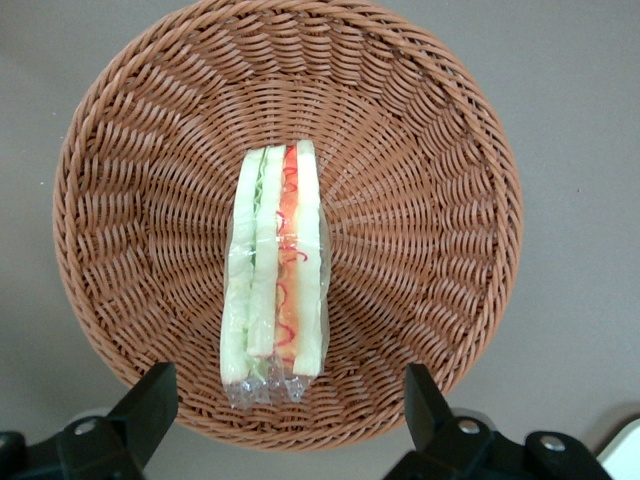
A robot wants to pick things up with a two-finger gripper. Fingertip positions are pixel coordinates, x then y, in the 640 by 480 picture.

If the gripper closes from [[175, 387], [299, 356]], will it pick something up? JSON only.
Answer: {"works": false, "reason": "finger_hits_object"}

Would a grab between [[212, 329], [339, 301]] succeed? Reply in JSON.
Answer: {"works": true}

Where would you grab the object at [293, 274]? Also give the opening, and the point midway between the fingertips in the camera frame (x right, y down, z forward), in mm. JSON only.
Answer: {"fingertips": [[215, 308], [337, 291]], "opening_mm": 65, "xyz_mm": [-24, 29, 202]}

